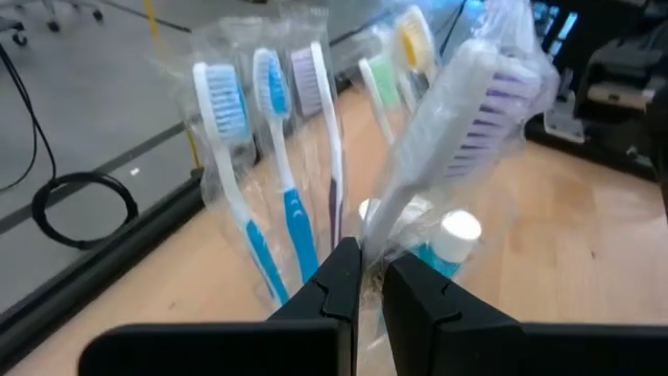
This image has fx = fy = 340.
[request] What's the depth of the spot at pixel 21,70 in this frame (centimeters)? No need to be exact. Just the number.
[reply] 203
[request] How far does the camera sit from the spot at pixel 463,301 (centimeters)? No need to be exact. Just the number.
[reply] 7
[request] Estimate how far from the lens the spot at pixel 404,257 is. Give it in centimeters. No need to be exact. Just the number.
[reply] 9
